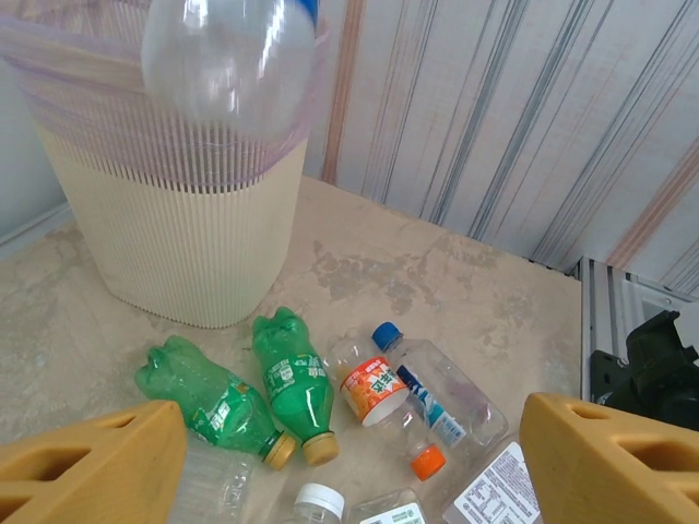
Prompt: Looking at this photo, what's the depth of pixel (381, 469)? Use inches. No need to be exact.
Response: That's 16 in.

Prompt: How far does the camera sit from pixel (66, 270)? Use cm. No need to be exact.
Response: Somewhere near 52 cm.

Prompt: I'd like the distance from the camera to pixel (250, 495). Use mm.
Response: Approximately 372 mm.

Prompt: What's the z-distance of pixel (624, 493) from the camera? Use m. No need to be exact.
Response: 0.06 m or so.

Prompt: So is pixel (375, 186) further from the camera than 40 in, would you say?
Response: no

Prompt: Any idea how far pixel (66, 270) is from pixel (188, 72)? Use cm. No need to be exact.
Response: Approximately 37 cm.

